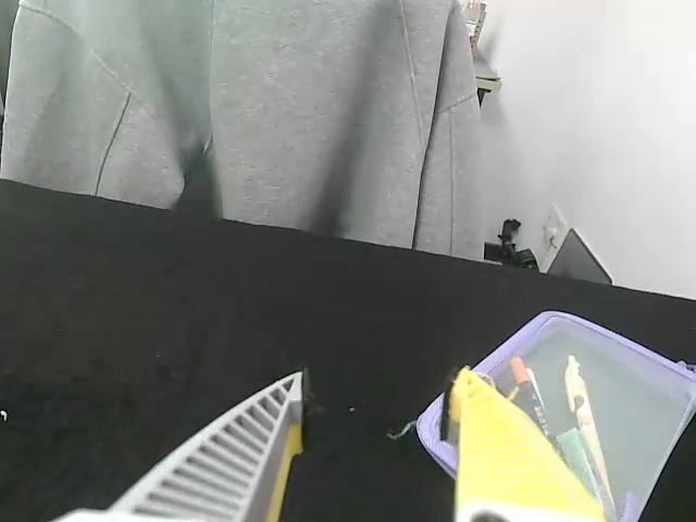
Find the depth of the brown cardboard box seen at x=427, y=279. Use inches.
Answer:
I can't spot any brown cardboard box.
Identify the one closer to the camera: the pouch seen at x=610, y=375 or the spot at x=637, y=309.
Answer:
the pouch seen at x=610, y=375
